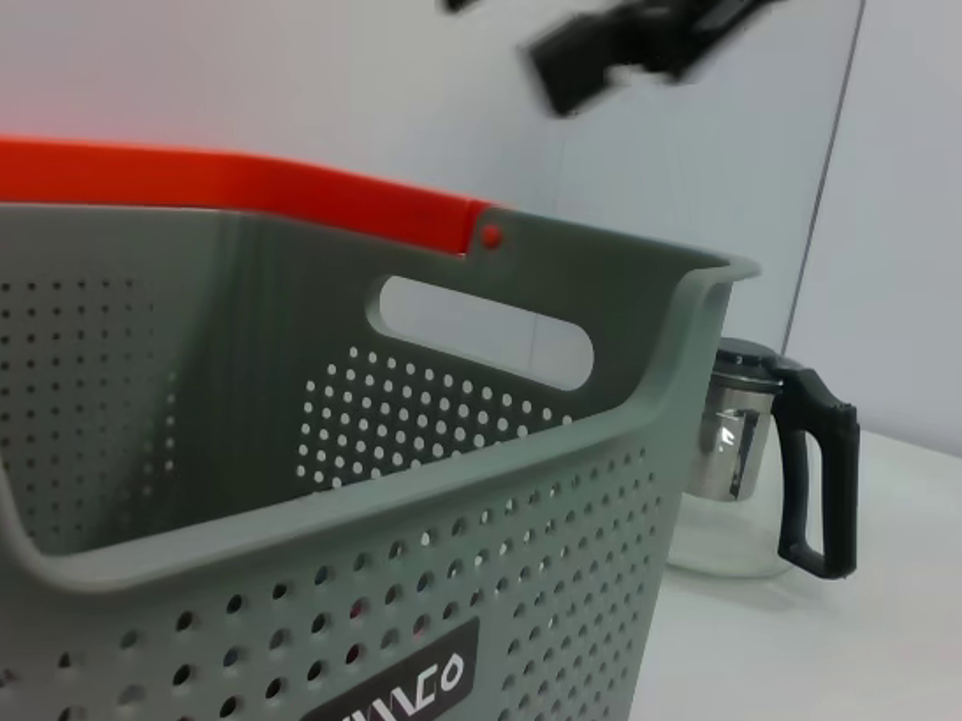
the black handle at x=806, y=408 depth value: 555 mm
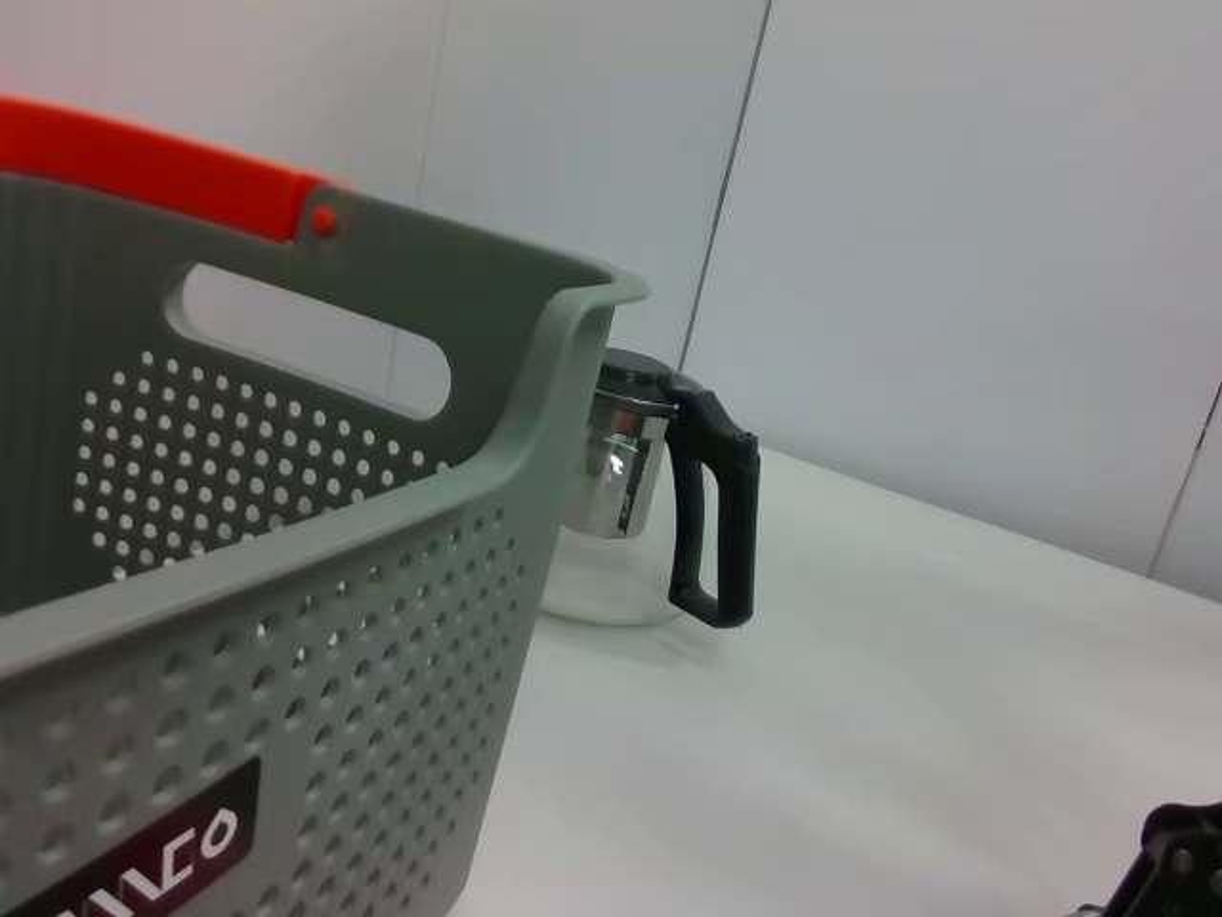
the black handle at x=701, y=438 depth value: 528 mm
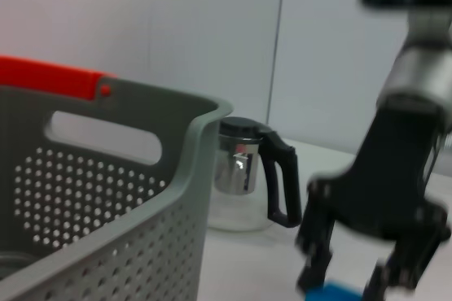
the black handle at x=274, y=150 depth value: 549 mm
